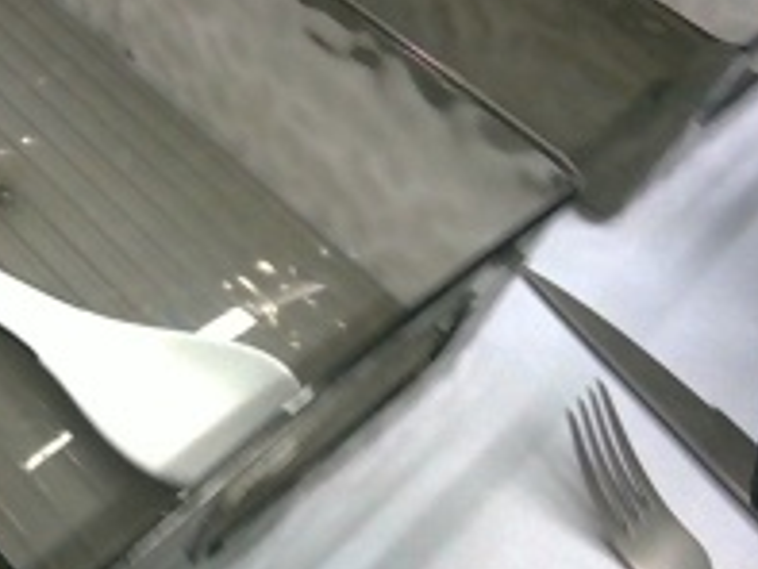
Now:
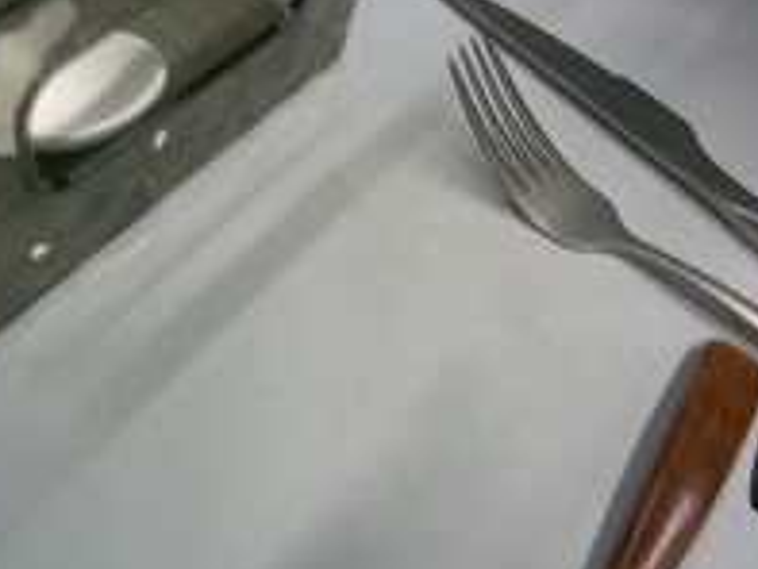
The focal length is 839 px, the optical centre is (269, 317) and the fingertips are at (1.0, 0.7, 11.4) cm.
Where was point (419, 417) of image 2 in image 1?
out of view
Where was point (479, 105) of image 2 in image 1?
[588, 446]
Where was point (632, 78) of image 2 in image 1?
[726, 411]
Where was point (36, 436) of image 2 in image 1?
out of view
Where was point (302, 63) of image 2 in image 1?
[424, 380]
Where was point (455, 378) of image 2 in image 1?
out of view
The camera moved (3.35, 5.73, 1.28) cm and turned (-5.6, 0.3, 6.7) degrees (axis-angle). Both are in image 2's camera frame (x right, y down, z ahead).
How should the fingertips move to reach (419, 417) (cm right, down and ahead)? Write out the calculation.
In image 1: out of view, so can't triangulate
Estimated depth ≈ 18.3 cm
Right of the camera = (x − centre x) × depth / focal length = (419 − 269) × 18.3 / 839 = 3.3 cm
Down from the camera = (y − centre y) × depth / focal length = (417 − 317) × 18.3 / 839 = 2.2 cm
Offset = (right, down, depth) − fingertips = (3.3, 2.2, 18.3) − (1.0, 0.7, 11.4) = (2.3, 1.5, 6.9) cm
Would closing now pinch that exact spot? no
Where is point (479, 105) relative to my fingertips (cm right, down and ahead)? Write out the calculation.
In image 1: (588, 446)
Lens distortion: small
With the camera's turn undone = (588, 446) rotated by (5.6, -0.3, -6.7) degrees = (588, 326)
Parallax in y = 326 − 105 = 221 px
Pixels from centre = 326 − 317 = 9 px
Depth = (focal length × move down − pixels from centre × move ahead) / parallax = (839 × 5.73 − 9 × 1.28) / 221 = (4807.47 − 11.52) / 221 = 4795.95 / 221 = 21.7 cm
Right of the camera = (x − centre x) × depth / focal length = (479 − 269) × 21.7 / 839 = 5.4 cm
Down from the camera = (y − centre y) × depth / focal length = (105 − 317) × 21.7 / 839 = -5.5 cm
Offset = (right, down, depth) − fingertips = (5.4, -5.5, 21.7) − (1.0, 0.7, 11.4) = (4.4, -6.2, 10.3) cm
Would closing now pinch that exact spot? no
